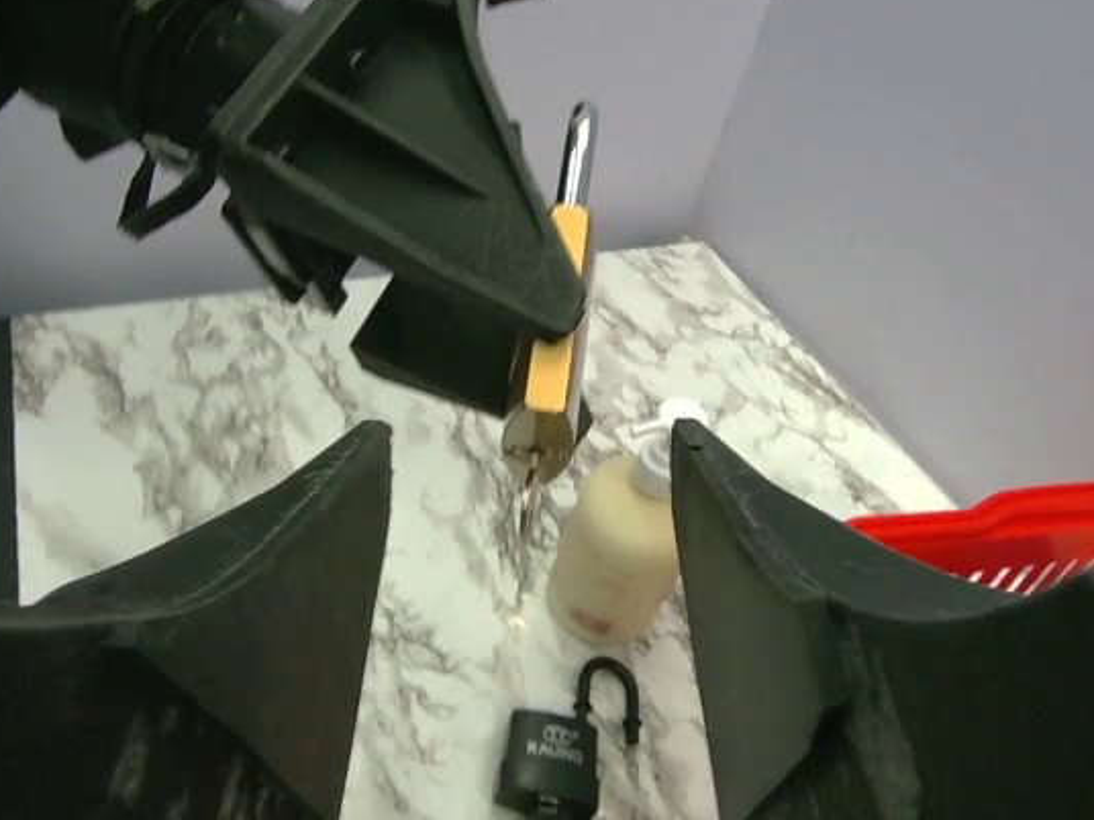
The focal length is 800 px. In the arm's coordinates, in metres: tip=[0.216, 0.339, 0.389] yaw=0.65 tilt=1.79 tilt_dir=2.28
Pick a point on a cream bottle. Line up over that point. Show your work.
Cream bottle: pixel (613, 574)
Spot straight below the gripper: below the picture
Offset right in the picture ≈ 0.107 m
Offset up in the picture ≈ 0.187 m
Picture right, in the arm's axes = (cos(yaw), sin(yaw)) = (cos(0.65), sin(0.65)) = (0.796, 0.605)
Picture up, in the arm's axes = (-sin(yaw), cos(yaw)) = (-0.605, 0.796)
Move = offset right × picture right + offset up × picture up = 0.107 × (0.796, 0.605) + 0.187 × (-0.605, 0.796) = (-0.028, 0.214) m
Goal = tip + move = (0.216, 0.339) + (-0.028, 0.214) = (0.188, 0.553) m
Distance to move = √((-0.028)² + 0.214²) = 0.216 m
Lined up before the move (within 0.02 m)? 0.216 ≥ 0.02, so no
